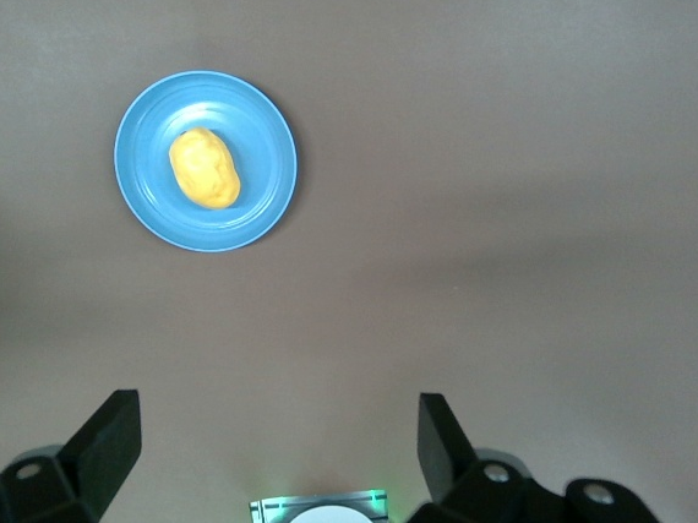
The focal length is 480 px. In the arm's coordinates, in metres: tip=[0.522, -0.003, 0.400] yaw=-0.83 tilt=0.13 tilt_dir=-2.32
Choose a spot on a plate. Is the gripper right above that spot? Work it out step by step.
Plate: at (147, 199)
Going straight down, the gripper lands at: (299, 198)
Gap right in the picture ≈ -0.172 m
Gap up in the picture ≈ 0.004 m
Picture right, in the arm's axes = (cos(yaw), sin(yaw)) = (cos(-0.83), sin(-0.83)) = (0.675, -0.738)
Picture up, in the arm's axes = (-sin(yaw), cos(yaw)) = (0.738, 0.675)
Move = gap right × picture right + gap up × picture up = -0.172 × (0.675, -0.738) + 0.004 × (0.738, 0.675) = (-0.113, 0.130) m
Goal = tip + move = (0.522, -0.003) + (-0.113, 0.130) = (0.409, 0.127) m
Distance to move = √((-0.113)² + 0.130²) = 0.172 m
Lined up (within 0.02 m)? 0.172 ≥ 0.02, so no
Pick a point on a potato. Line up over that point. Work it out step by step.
Potato: at (206, 169)
Going straight down, the gripper lands at: (299, 198)
Gap right in the picture ≈ -0.095 m
Gap up in the picture ≈ 0.041 m
Picture right, in the arm's axes = (cos(yaw), sin(yaw)) = (cos(-0.83), sin(-0.83)) = (0.675, -0.738)
Picture up, in the arm's axes = (-sin(yaw), cos(yaw)) = (0.738, 0.675)
Move = gap right × picture right + gap up × picture up = -0.095 × (0.675, -0.738) + 0.041 × (0.738, 0.675) = (-0.034, 0.098) m
Goal = tip + move = (0.522, -0.003) + (-0.034, 0.098) = (0.488, 0.095) m
Distance to move = √((-0.034)² + 0.098²) = 0.104 m
Lined up before the move (within 0.02 m)? 0.104 ≥ 0.02, so no
